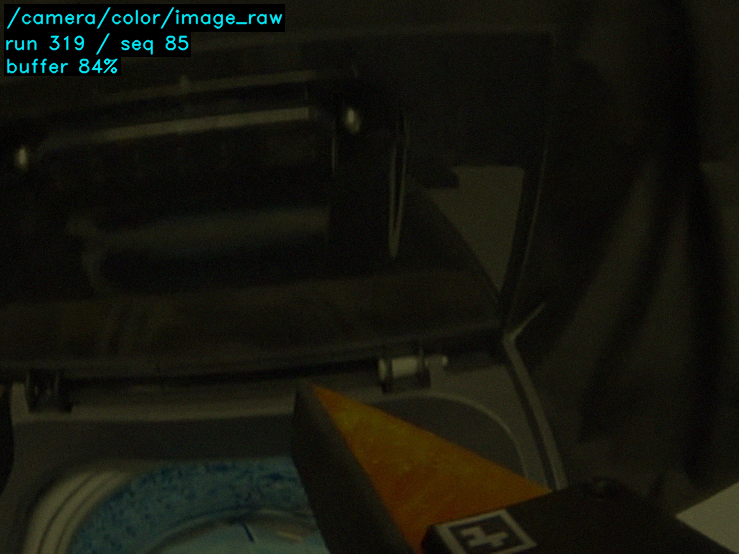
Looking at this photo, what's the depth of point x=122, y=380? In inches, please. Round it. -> 14 in
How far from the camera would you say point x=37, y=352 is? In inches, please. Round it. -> 13 in
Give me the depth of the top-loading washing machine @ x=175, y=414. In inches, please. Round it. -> 14 in
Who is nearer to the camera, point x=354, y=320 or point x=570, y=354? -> point x=354, y=320
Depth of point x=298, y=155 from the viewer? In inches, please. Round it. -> 10 in
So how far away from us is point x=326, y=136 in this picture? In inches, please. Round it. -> 10 in
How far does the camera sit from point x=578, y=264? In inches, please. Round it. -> 44 in
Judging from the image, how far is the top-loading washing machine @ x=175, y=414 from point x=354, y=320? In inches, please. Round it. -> 5 in
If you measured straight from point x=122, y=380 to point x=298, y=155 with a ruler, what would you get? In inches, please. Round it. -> 9 in
